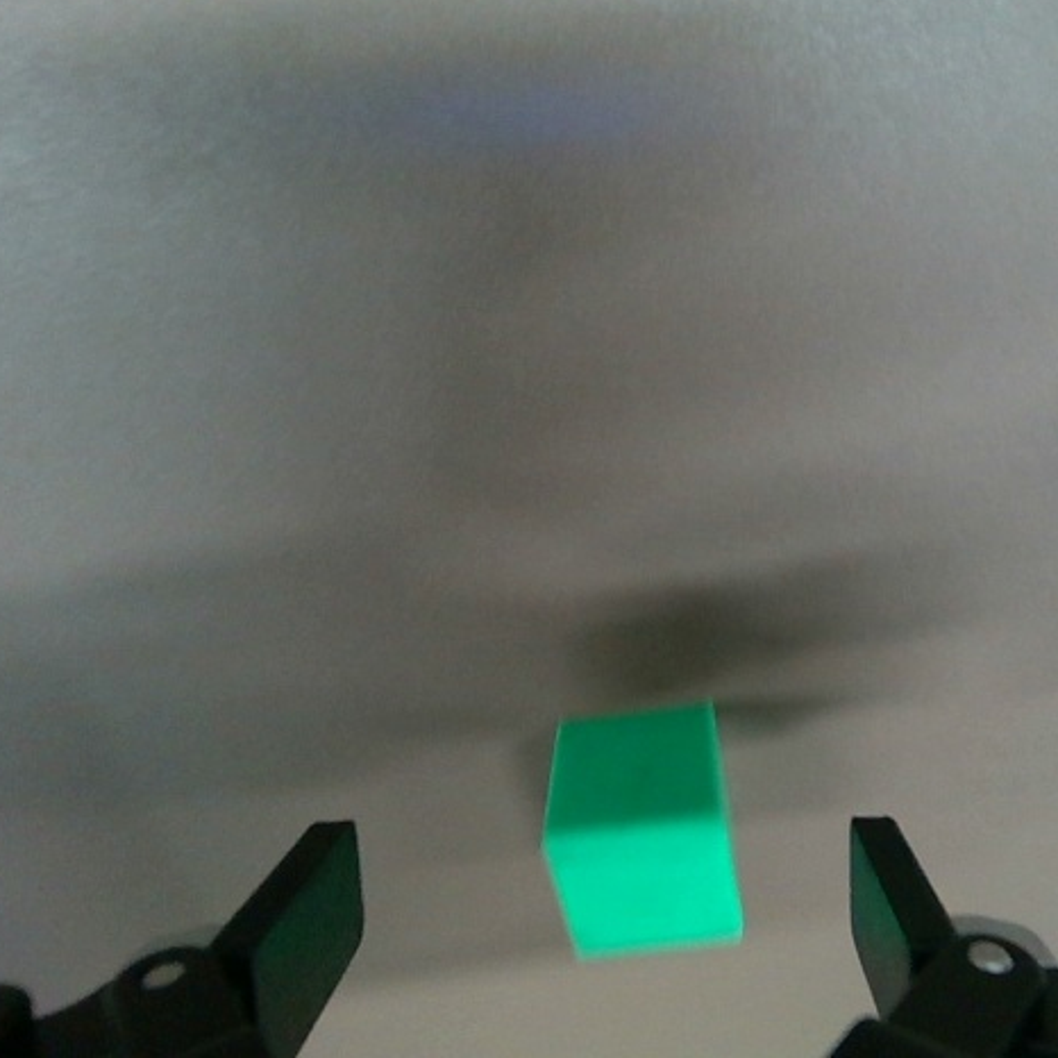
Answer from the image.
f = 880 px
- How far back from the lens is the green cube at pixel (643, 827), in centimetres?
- 17.3 centimetres or so.
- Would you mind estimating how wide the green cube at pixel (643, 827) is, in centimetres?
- About 3.8 centimetres, judging by the image.
